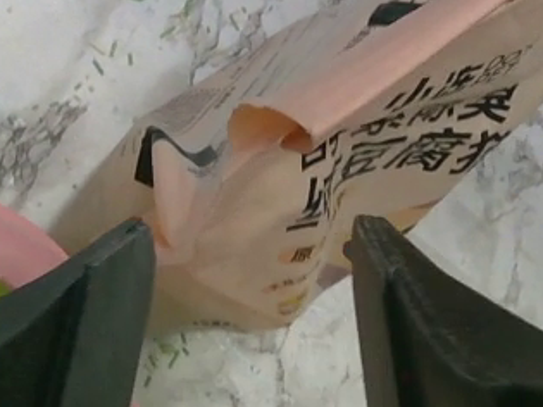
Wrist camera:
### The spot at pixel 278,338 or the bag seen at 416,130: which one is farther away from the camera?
spot at pixel 278,338

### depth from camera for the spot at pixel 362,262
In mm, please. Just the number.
127

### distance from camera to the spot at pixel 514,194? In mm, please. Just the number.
546

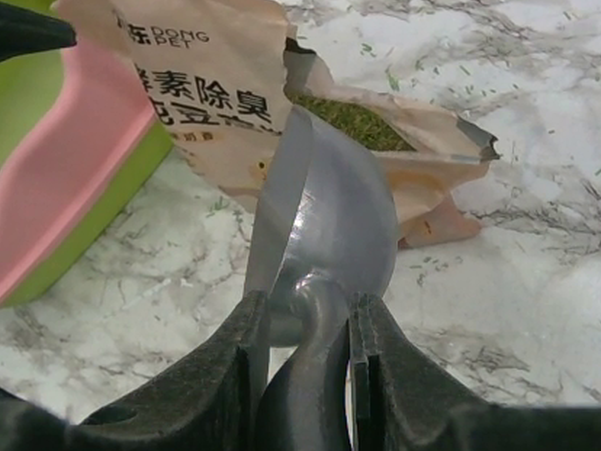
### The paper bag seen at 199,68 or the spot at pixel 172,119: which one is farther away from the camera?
spot at pixel 172,119

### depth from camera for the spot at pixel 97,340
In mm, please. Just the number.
595

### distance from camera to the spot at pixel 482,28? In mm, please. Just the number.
494

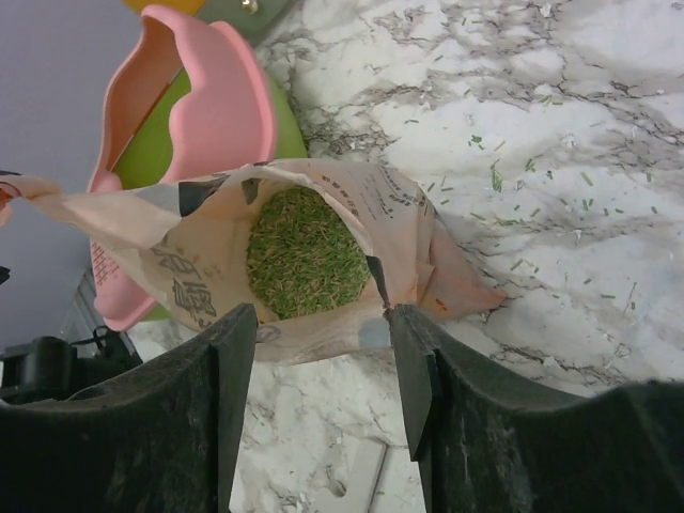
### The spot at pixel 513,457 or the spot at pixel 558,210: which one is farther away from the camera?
spot at pixel 558,210

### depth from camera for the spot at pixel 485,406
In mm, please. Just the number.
63

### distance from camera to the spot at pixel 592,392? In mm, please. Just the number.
265

